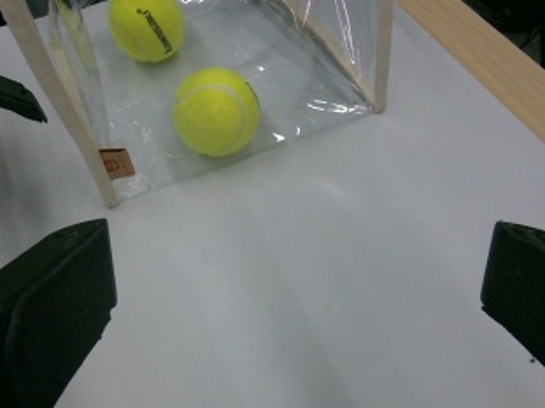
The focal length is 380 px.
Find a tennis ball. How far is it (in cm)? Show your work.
Location: (146, 21)
Edge pixels: (111, 31), (183, 31)
Apparent size = 183 - 111 = 72 px
Actual size ~ 6.3 cm
Depth = focal length * actual size / apparent size = 380 * 6.3 / 72 = 33.2 cm
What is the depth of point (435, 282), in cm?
26.1
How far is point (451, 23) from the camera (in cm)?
43.9
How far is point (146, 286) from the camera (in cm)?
26.2
